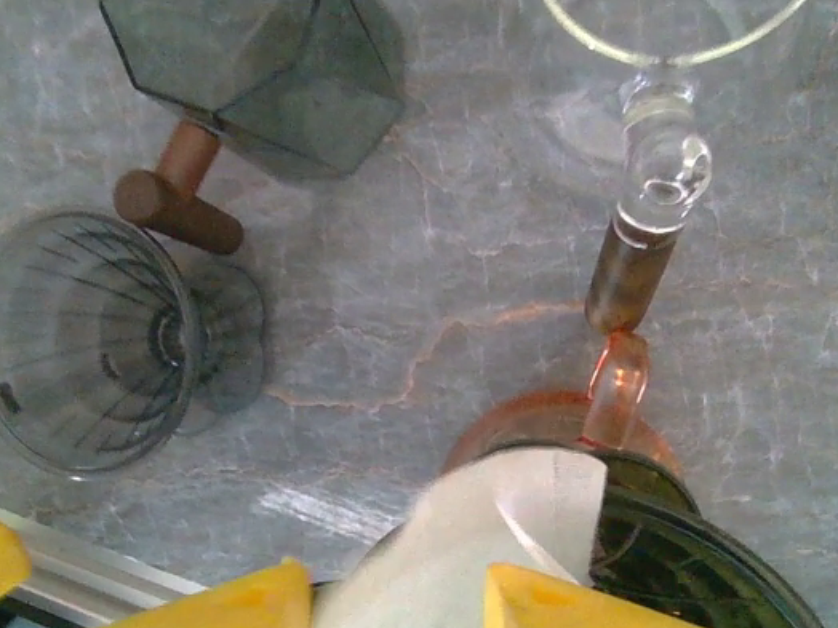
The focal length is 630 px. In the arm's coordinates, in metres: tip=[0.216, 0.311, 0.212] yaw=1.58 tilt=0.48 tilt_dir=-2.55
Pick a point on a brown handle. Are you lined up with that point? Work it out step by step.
Brown handle: at (157, 200)
Going straight down, the gripper lands at: (517, 417)
Offset right in the picture ≈ -0.116 m
Offset up in the picture ≈ 0.083 m
Picture right, in the arm's axes = (cos(yaw), sin(yaw)) = (cos(1.58), sin(1.58)) = (-0.009, 1.000)
Picture up, in the arm's axes = (-sin(yaw), cos(yaw)) = (-1.000, -0.009)
Move = offset right * picture right + offset up * picture up = -0.116 * (-0.009, 1.000) + 0.083 * (-1.000, -0.009) = (-0.082, -0.117) m
Target = tip + move = (0.216, 0.311) + (-0.082, -0.117) = (0.134, 0.194) m
Distance to move = sqrt((-0.082)^2 + (-0.117)^2) = 0.143 m
Lined up (within 0.02 m)? 0.143 >= 0.02, so no
